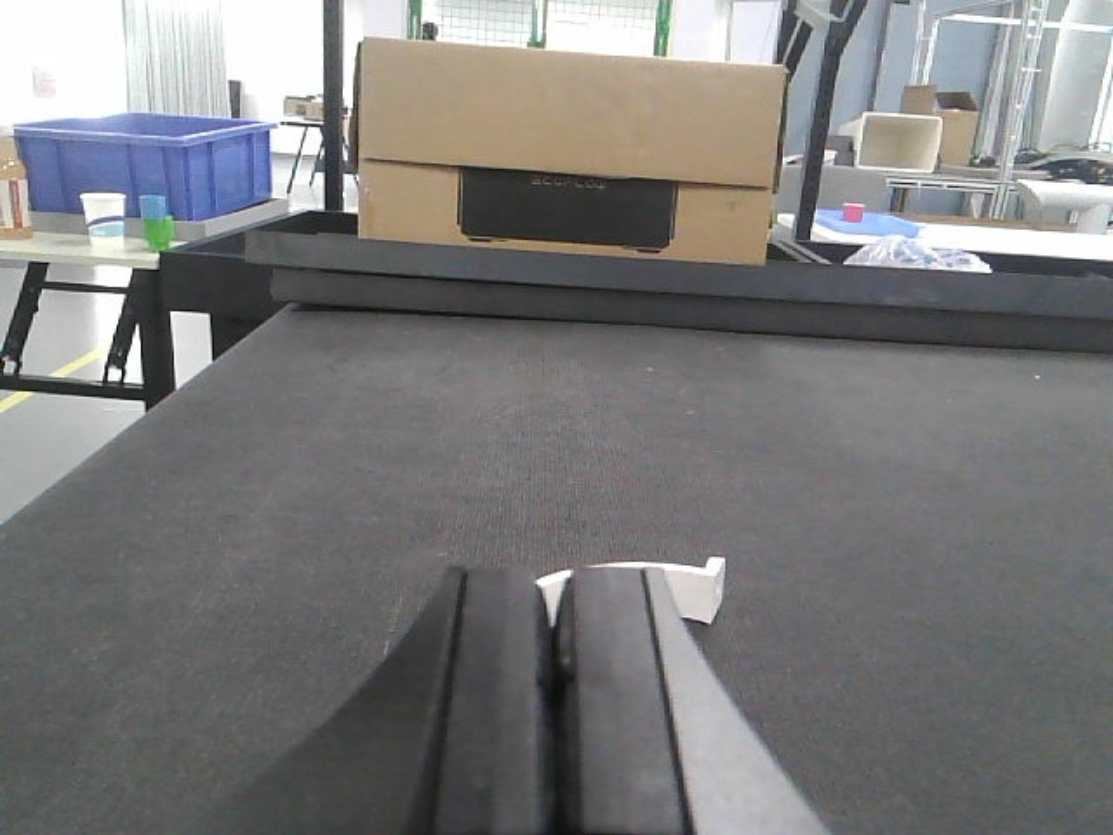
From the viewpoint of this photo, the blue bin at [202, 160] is 1.57m away.
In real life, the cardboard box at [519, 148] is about 0.46m long.
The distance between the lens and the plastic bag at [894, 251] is 1.76m.
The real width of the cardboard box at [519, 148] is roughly 0.21m.
